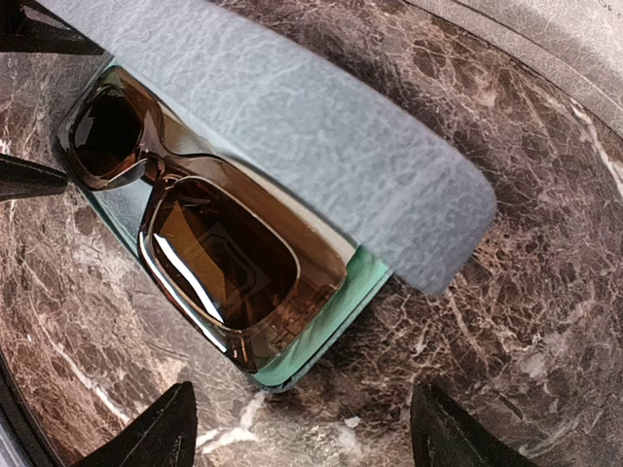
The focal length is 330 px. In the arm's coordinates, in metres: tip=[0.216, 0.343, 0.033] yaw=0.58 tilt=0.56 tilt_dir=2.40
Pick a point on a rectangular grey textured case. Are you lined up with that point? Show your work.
Rectangular grey textured case: at (353, 156)
Spot straight below the gripper: (314, 378)
Error right in the picture ≈ 0.015 m
Error up in the picture ≈ 0.056 m
Picture right, in the arm's axes = (cos(yaw), sin(yaw)) = (cos(0.58), sin(0.58)) = (0.836, 0.548)
Picture up, in the arm's axes = (-sin(yaw), cos(yaw)) = (-0.548, 0.836)
Move = error right · picture right + error up · picture up = 0.015 · (0.836, 0.548) + 0.056 · (-0.548, 0.836) = (-0.018, 0.055) m
Target = tip + move = (0.216, 0.343) + (-0.018, 0.055) = (0.198, 0.398) m
Distance to move = √((-0.018)² + 0.055²) = 0.058 m
Lined up (within 0.02 m)? 0.058 ≥ 0.02, so no
